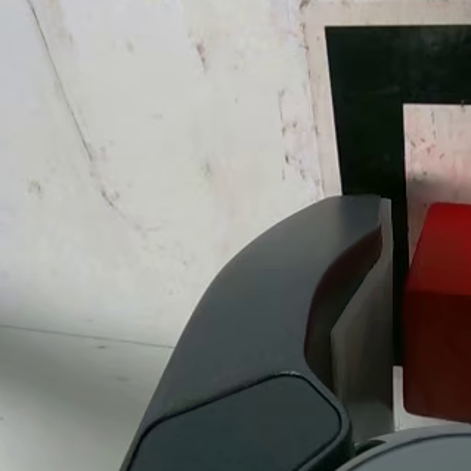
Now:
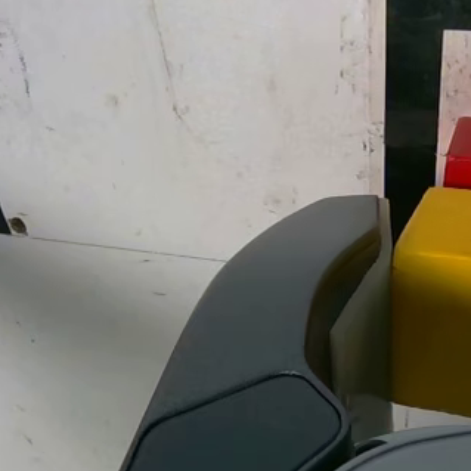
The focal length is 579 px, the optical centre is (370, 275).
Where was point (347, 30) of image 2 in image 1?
[287, 107]
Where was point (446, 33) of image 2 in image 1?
[407, 107]
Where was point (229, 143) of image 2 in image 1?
[170, 230]
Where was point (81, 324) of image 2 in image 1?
[47, 403]
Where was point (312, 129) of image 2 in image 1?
[260, 215]
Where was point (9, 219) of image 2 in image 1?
out of view
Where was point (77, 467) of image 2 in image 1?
out of view
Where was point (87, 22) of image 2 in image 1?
out of view
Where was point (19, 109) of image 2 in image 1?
out of view
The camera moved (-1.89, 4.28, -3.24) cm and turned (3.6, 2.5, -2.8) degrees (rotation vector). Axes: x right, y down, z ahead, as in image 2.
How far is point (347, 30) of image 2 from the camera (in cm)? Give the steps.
In image 1: (287, 107)
Lens distortion: small
Corrected for the turn = (287, 107) rotated by (-3.6, -2.5, 2.8) degrees = (270, 140)
Disparity in y = 140 - 30 = 110 px
Pixels from centre = 140 - 275 = -135 px
Depth = (focal length * move down - pixels from centre * move ahead) / disparity = (579 * 4.28 - (-135) * (-3.24)) / 110 = (2478.12 - 437.4) / 110 = 2040.72 / 110 = 18.6 cm
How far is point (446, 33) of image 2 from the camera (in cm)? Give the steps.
In image 1: (407, 107)
Lens distortion: small
Corrected for the turn = (407, 107) rotated by (-3.6, -2.5, 2.8) degrees = (388, 147)
Disparity in y = 147 - 33 = 114 px
Pixels from centre = 147 - 275 = -128 px
Depth = (focal length * move down - pixels from centre * move ahead) / disparity = (579 * 4.28 - (-128) * (-3.24)) / 114 = (2478.12 - 414.72) / 114 = 2063.4 / 114 = 18.1 cm
